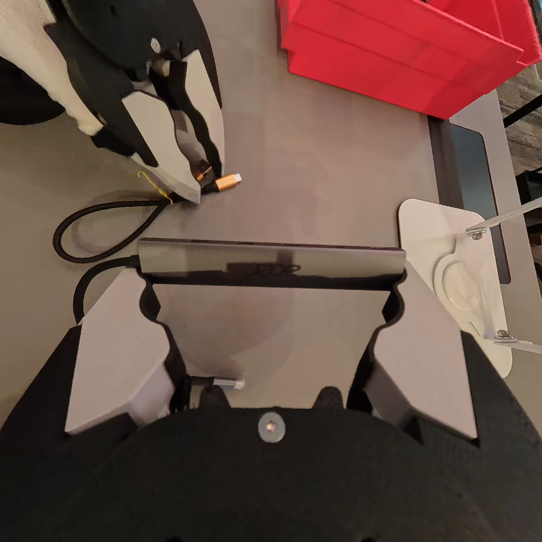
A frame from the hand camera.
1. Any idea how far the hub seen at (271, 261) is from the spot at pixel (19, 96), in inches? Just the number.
9.9
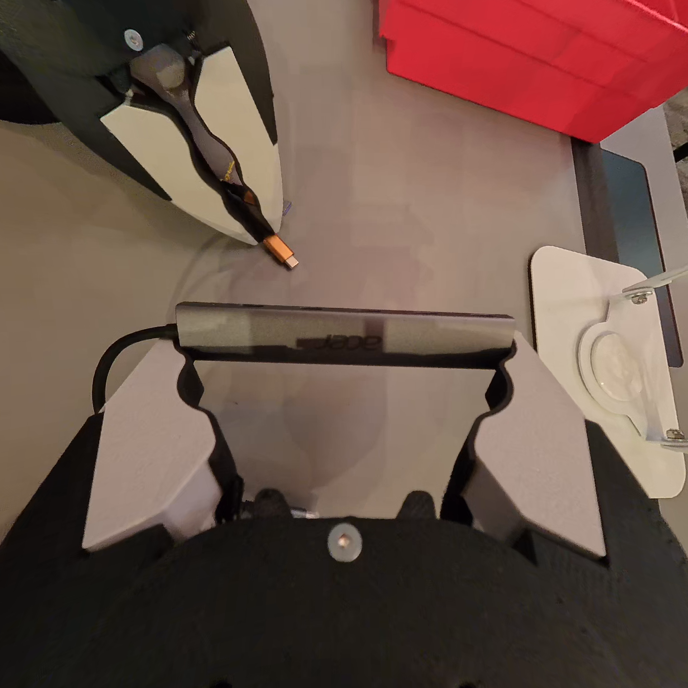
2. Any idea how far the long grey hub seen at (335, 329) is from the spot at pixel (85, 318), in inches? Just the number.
6.4
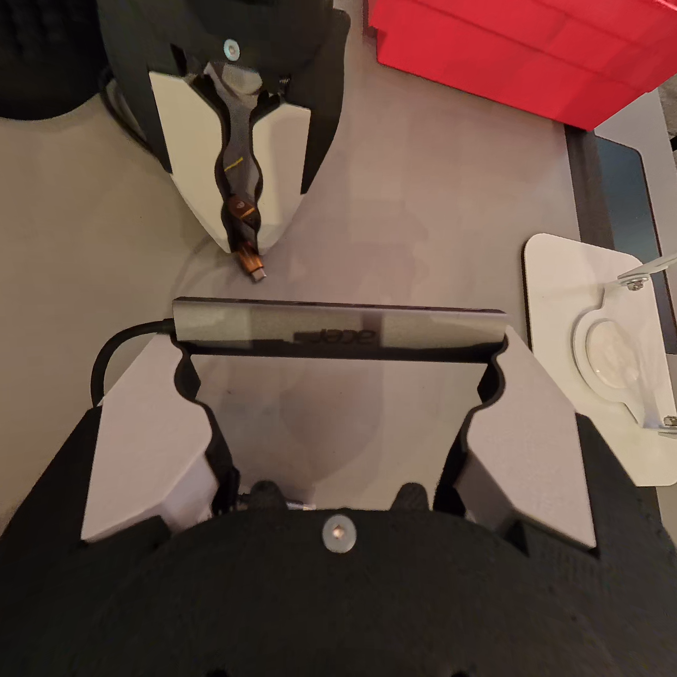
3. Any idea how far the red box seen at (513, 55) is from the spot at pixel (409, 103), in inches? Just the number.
3.7
